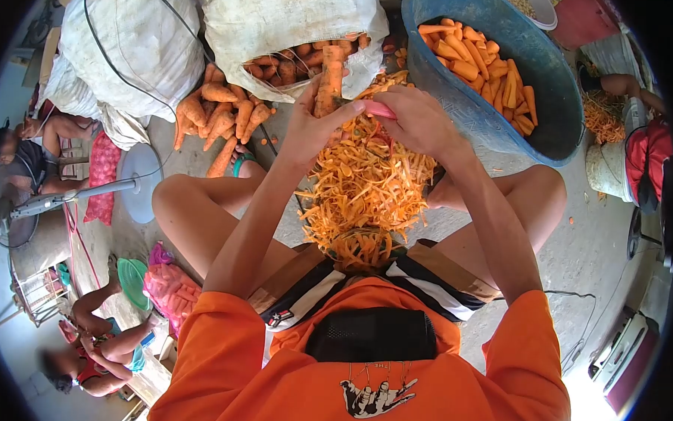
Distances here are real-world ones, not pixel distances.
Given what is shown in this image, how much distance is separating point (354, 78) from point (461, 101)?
13.32 inches

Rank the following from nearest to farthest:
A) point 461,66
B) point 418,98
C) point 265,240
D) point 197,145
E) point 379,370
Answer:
point 379,370 → point 418,98 → point 265,240 → point 461,66 → point 197,145

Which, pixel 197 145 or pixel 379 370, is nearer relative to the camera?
pixel 379 370

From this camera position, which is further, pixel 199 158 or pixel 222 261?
pixel 199 158

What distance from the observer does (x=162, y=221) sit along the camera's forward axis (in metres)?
0.31

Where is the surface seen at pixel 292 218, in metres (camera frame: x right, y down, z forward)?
(-0.160, 0.028, 0.822)

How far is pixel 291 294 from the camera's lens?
1.260ft

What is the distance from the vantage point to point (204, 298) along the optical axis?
0.889 ft

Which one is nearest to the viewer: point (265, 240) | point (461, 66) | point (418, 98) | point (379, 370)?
point (379, 370)

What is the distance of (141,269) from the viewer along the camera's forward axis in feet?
2.93

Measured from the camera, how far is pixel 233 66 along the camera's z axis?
0.54 m

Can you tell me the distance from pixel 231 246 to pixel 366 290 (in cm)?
22.8

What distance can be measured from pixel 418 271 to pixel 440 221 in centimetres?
43.2

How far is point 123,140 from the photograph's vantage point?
73.5 centimetres

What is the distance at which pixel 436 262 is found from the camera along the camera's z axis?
39.4cm

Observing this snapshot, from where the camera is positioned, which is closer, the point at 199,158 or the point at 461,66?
the point at 461,66

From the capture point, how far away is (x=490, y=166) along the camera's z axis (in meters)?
0.74

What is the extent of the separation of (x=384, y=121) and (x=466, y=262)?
0.882 feet

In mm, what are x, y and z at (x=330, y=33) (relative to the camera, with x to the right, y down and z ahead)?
(-12, -477, 485)

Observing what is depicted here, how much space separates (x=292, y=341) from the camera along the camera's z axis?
0.37 metres

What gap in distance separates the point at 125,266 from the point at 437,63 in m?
1.70

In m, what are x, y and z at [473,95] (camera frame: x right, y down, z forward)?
(0.330, -0.276, 0.432)

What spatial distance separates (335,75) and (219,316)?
0.36 m
